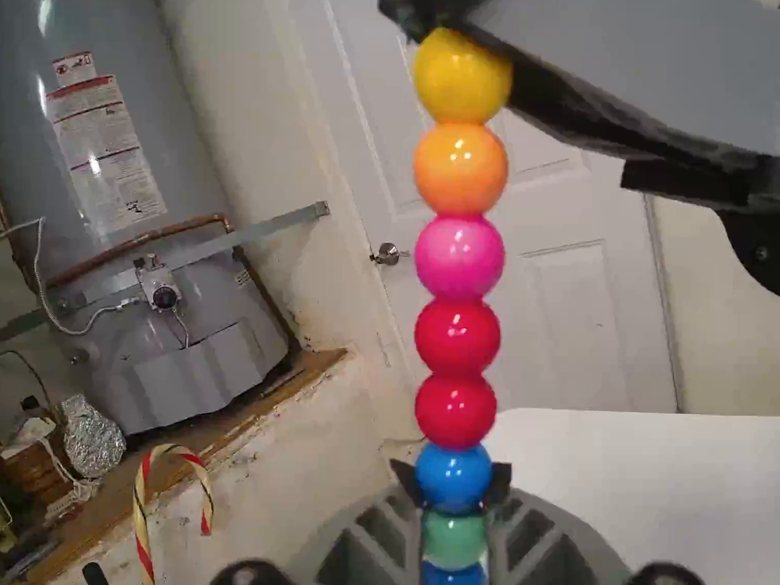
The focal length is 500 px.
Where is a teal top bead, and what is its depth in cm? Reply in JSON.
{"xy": [454, 536], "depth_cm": 11.9}
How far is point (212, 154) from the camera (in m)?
1.551
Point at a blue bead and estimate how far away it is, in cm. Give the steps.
Position in the image: (450, 476)
Edge pixels: (416, 476), (490, 480)
Size in the image = √((490 - 416)² + (480 - 476)²) = 74 px
Physical size ≈ 1.8 cm
Depth = focal length × physical size / size in the image = 500 × 1.8 / 74 = 12.2 cm
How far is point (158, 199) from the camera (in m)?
1.229
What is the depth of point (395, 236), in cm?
146.1
